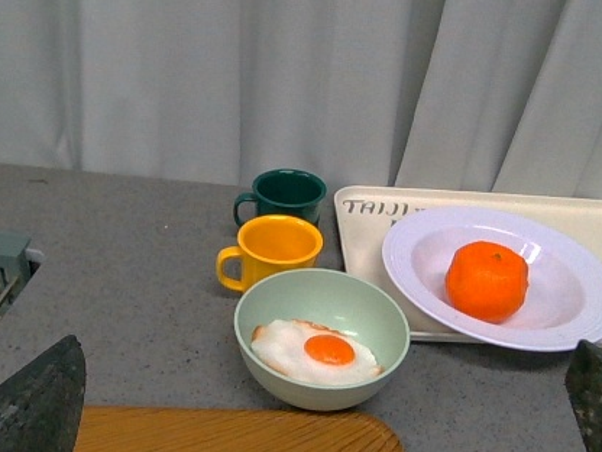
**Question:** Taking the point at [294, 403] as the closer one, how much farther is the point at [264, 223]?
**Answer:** 12.9 cm

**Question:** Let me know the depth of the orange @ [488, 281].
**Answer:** 51.5 cm

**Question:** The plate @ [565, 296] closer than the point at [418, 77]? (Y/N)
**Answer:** Y

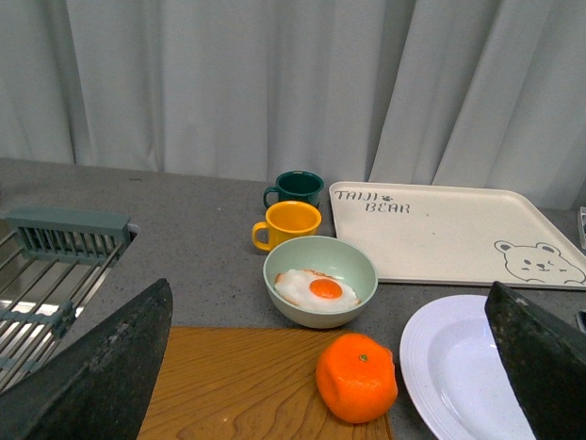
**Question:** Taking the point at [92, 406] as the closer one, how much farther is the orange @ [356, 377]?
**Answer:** 25.1 cm

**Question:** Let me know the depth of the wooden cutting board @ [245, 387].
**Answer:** 35.9 cm

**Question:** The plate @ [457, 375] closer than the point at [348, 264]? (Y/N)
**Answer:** Y

